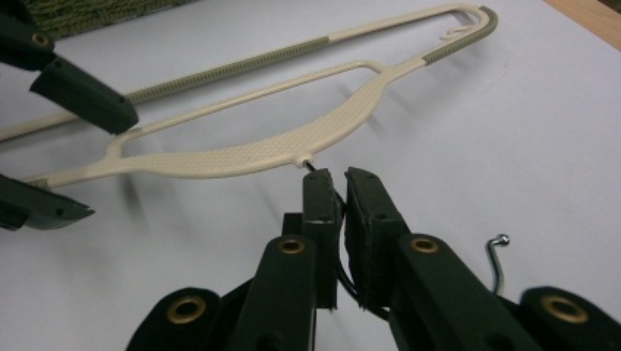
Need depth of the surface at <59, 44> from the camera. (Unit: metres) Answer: 0.226 metres
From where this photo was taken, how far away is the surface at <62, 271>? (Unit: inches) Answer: 5.9 inches
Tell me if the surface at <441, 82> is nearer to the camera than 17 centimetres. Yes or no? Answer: no
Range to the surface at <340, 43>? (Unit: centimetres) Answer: 23.9 centimetres
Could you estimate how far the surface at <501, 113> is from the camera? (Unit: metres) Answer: 0.213 metres
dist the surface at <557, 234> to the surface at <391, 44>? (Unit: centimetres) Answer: 16.6 centimetres
